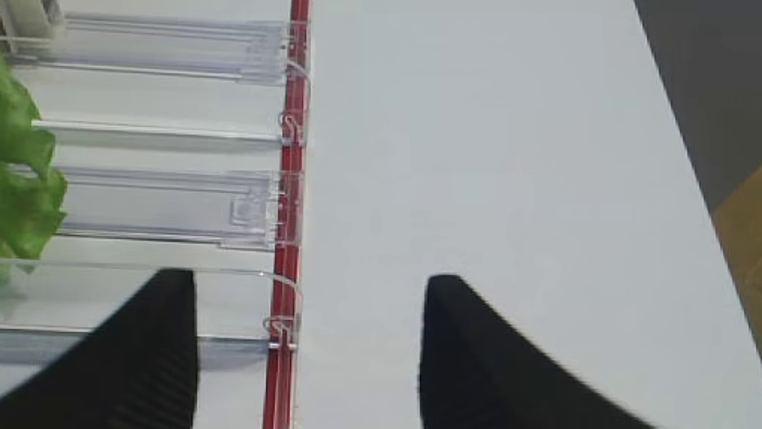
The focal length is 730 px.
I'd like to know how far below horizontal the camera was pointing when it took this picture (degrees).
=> 56
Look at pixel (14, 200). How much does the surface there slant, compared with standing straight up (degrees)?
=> 21
